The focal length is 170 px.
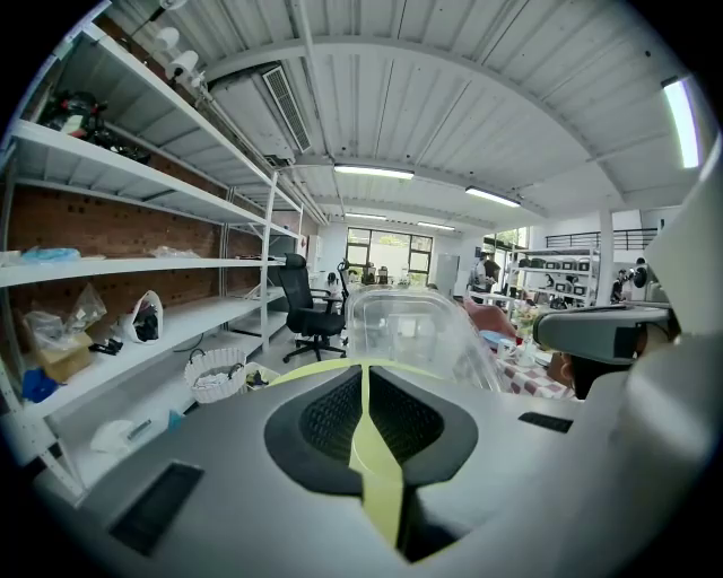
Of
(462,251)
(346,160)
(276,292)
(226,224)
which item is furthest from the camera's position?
(462,251)

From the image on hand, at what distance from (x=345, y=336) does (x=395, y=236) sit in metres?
3.936

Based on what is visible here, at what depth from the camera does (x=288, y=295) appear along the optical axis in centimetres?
162.5

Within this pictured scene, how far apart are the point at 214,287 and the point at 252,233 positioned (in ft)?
3.392

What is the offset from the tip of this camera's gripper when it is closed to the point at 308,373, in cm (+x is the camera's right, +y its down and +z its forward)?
(-17.8, 22.8, 38.5)

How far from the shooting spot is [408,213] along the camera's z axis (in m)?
4.646

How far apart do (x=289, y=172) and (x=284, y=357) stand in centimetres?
291.2

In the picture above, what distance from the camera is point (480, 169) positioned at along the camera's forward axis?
2233 mm

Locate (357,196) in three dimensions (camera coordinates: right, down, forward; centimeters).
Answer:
(-13.4, -237.6, 432.4)

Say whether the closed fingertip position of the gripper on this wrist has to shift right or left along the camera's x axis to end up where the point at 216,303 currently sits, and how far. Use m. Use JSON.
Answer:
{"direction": "left", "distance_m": 1.459}

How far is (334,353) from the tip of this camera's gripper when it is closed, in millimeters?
2067

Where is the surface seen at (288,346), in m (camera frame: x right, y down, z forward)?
(-0.954, 0.796, 2.041)

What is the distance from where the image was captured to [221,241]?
5.306 feet

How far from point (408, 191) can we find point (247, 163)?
11.341 ft

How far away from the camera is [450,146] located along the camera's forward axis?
6.207ft

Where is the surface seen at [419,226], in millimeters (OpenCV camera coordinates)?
(1869, -1913, 5282)

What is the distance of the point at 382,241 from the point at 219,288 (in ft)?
15.148

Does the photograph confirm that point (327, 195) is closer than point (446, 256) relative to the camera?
Yes

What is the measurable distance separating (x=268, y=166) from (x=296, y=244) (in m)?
1.343

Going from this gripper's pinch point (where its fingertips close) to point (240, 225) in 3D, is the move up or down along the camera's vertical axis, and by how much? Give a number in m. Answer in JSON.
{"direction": "up", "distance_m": 0.797}

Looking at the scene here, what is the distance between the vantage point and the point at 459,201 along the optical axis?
364.8 centimetres

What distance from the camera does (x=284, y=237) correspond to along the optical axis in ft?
8.712

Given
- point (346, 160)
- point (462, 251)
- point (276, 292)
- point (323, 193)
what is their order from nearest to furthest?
point (276, 292)
point (346, 160)
point (323, 193)
point (462, 251)

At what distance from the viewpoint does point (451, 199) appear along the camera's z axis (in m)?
3.631

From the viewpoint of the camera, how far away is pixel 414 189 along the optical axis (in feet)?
11.458

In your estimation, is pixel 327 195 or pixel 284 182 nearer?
pixel 284 182

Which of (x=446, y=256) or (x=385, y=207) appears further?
(x=446, y=256)
